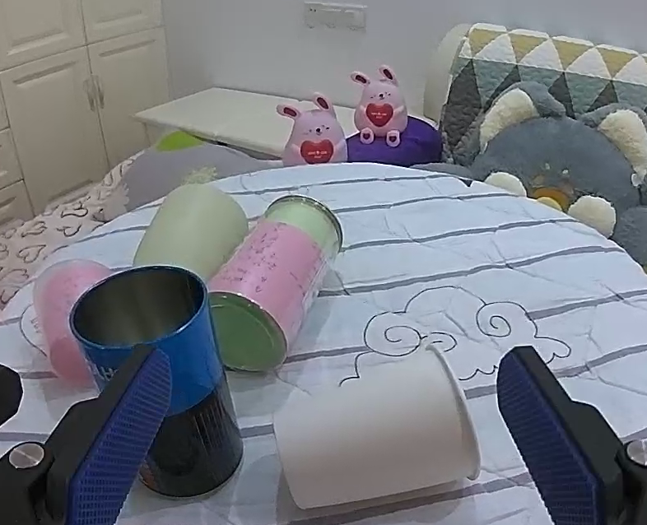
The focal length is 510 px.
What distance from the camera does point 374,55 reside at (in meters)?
1.431

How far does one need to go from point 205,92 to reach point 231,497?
186.4cm

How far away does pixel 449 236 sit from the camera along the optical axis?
452 millimetres

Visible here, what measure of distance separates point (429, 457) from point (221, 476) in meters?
0.109

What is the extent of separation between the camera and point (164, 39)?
2.011 m

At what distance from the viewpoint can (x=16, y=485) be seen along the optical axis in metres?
0.068

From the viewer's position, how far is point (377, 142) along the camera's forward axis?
1016 millimetres

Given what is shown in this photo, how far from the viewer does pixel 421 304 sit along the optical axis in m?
0.375

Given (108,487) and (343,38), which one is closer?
(108,487)

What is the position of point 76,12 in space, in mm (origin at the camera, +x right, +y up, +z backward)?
(-982, 962, -1654)

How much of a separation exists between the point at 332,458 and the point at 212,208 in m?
0.227

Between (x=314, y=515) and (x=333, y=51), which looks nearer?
(x=314, y=515)

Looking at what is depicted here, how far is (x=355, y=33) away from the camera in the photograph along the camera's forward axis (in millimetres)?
1435

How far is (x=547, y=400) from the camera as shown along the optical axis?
0.093 metres

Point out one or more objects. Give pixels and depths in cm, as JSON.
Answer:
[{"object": "grey plush cushion", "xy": [579, 167], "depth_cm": 83.9}, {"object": "white paper cup", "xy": [379, 426], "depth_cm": 21.6}]

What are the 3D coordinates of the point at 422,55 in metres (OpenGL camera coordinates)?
(0.280, 0.579, -1.327)

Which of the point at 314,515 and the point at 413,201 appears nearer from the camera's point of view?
the point at 314,515

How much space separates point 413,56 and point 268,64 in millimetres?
600
